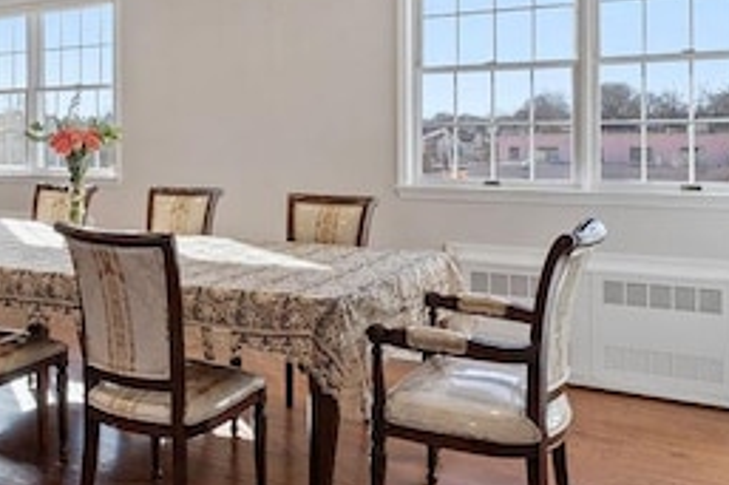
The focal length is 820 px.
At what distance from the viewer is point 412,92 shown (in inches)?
190

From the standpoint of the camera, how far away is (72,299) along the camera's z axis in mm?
2910

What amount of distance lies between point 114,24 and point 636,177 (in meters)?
3.57

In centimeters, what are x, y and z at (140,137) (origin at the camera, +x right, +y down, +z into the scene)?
(-160, -75, 561)

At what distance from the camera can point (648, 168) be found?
14.5ft

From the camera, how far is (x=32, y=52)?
605 centimetres

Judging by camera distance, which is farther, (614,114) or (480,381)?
(614,114)

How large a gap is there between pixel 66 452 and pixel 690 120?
332 cm

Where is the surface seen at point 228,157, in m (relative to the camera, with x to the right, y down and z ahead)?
(-0.91, -0.57, 5.34)

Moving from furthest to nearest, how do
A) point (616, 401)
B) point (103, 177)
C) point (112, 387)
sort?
point (103, 177), point (616, 401), point (112, 387)

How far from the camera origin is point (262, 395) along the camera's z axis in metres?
2.89

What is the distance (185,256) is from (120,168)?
270 cm

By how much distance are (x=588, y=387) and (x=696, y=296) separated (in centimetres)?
70

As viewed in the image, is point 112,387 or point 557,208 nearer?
point 112,387

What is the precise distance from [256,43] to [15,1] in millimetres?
2268

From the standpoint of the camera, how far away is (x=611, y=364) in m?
4.47

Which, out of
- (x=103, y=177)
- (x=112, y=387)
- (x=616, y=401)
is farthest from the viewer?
(x=103, y=177)

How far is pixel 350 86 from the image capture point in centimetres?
493

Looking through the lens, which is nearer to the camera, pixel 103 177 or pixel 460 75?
pixel 460 75

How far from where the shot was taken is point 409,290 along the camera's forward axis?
121 inches

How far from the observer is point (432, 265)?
337 cm

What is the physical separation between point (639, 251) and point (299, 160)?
1985 millimetres

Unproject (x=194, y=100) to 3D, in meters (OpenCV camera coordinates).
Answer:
(-1.16, -0.97, 5.40)
